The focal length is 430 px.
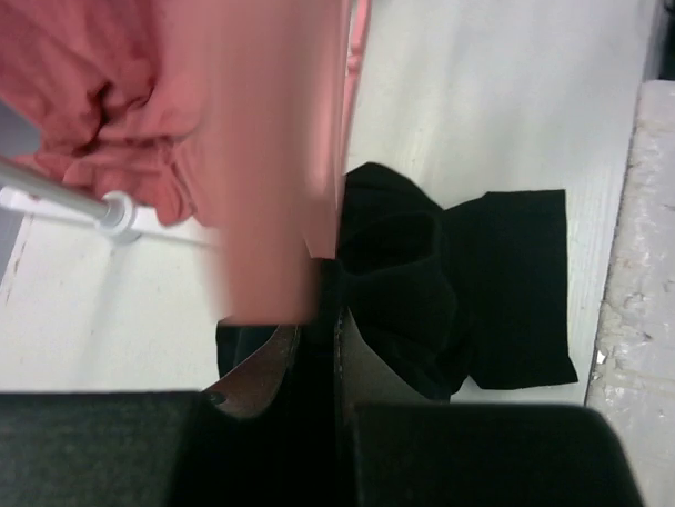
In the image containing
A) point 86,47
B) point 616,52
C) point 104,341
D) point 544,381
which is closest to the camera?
point 544,381

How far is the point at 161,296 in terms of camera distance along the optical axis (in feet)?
1.67

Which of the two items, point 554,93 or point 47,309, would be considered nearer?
point 554,93

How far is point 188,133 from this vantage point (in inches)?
19.94

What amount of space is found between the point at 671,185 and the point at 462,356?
0.808 feet

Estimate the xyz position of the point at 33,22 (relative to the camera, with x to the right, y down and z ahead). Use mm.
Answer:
(-326, -247, 468)

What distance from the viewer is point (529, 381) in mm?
373

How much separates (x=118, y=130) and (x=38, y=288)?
23.1cm

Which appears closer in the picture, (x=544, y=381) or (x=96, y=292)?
(x=544, y=381)

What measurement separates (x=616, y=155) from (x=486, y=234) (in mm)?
144

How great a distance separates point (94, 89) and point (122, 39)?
0.07 metres

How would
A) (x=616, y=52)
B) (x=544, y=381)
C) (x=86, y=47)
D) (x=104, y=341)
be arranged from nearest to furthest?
(x=544, y=381), (x=616, y=52), (x=86, y=47), (x=104, y=341)

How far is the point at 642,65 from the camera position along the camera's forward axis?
1.370ft

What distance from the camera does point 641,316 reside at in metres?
0.37

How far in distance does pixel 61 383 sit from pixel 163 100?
0.36m

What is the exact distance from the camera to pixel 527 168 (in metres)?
0.43

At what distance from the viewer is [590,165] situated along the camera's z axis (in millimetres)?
413

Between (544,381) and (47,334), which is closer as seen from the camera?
(544,381)

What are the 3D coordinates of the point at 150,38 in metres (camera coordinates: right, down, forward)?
(-0.211, -0.242, 0.489)

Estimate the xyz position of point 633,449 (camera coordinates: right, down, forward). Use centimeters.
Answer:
(25.0, 16.6, 35.6)

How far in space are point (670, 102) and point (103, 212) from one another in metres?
0.59

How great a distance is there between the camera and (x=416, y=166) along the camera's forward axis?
459 mm

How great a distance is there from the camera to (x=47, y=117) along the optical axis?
51.6 centimetres
